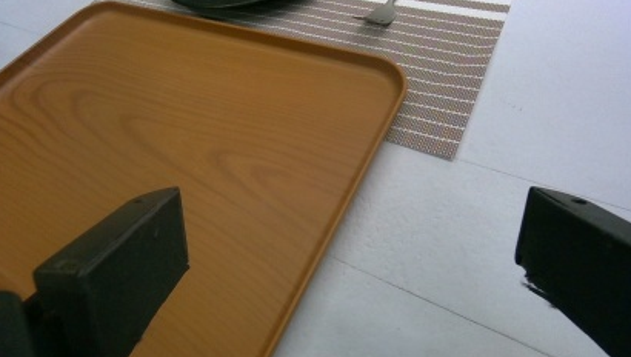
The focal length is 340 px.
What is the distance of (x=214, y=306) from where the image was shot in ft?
0.608

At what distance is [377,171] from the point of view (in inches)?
8.65

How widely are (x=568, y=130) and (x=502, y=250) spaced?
100 millimetres

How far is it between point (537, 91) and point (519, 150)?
2.16 inches

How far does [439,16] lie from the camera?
29.0 centimetres

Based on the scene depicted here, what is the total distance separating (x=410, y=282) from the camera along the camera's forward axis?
18.1 cm

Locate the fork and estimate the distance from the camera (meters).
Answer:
[379, 14], 0.301 meters

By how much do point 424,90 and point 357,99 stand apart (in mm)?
50

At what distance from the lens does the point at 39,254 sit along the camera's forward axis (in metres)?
0.223

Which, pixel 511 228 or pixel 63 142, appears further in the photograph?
pixel 63 142

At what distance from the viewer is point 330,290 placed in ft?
0.608

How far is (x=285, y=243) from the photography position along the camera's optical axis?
7.83 inches

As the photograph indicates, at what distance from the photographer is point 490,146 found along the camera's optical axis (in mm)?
217

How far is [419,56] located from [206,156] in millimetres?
184

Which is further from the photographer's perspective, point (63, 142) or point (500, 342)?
point (63, 142)

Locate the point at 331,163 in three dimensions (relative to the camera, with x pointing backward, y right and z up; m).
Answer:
(-0.223, 0.011, 0.010)

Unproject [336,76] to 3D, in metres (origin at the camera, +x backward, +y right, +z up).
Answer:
(-0.265, 0.016, 0.081)

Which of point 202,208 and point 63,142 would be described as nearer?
point 202,208
